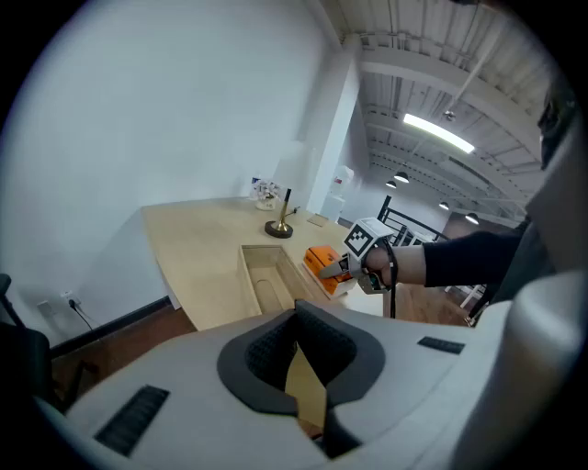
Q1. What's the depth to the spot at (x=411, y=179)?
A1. about 4.098 m

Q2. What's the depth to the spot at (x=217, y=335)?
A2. about 0.060 m

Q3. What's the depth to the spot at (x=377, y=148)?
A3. about 3.970 m

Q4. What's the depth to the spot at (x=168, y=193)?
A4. about 0.550 m

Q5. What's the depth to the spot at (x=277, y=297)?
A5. about 0.295 m

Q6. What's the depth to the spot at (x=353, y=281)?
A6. about 0.338 m

